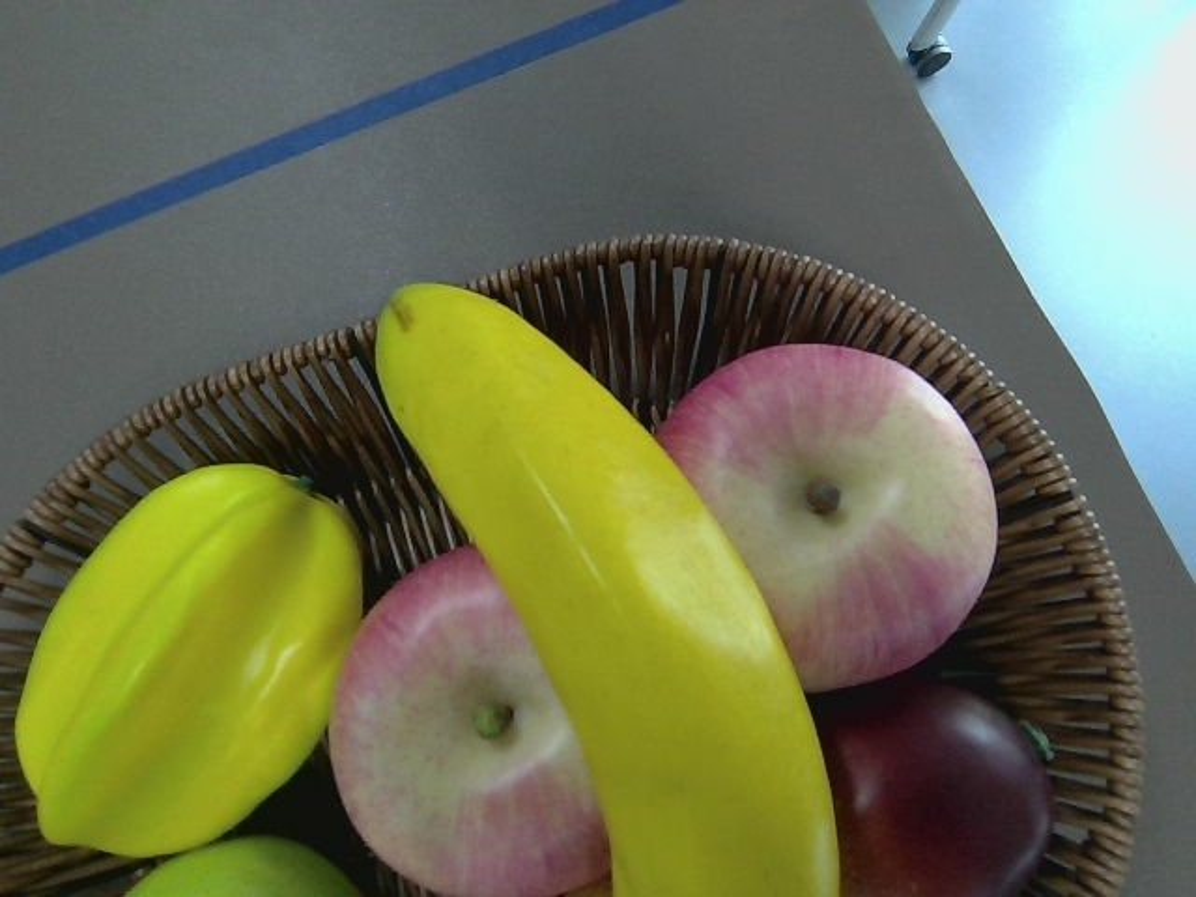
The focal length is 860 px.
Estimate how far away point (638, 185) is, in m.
0.294
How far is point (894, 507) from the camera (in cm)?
18.1
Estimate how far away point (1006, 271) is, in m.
0.279
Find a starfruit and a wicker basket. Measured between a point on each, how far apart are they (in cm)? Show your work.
Starfruit: pixel (185, 654), depth ≈ 19.7 cm
Wicker basket: pixel (750, 301), depth ≈ 24.7 cm
Difference across the image ≈ 16.4 cm
Depth difference = 24.7 − 19.7 = 5.0 cm
Total distance = √(difference across the image² + depth difference²) = √(16.4² + 5.0²) = 17.1 cm
